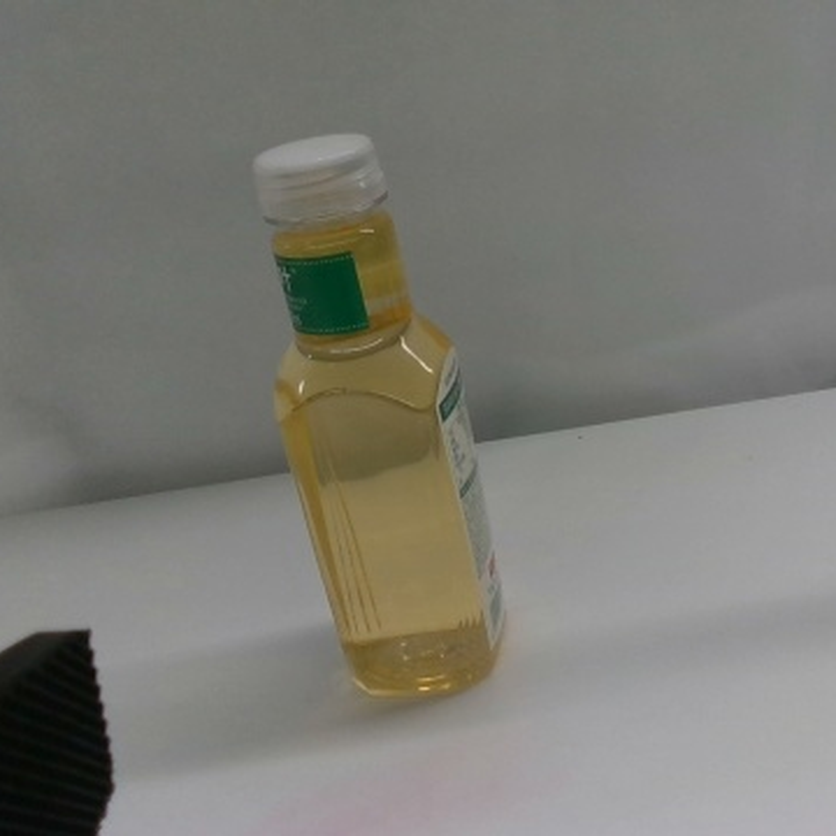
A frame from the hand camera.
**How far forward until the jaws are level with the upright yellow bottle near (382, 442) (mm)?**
214 millimeters

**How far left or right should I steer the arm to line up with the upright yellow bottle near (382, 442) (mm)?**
Left: 45 millimeters

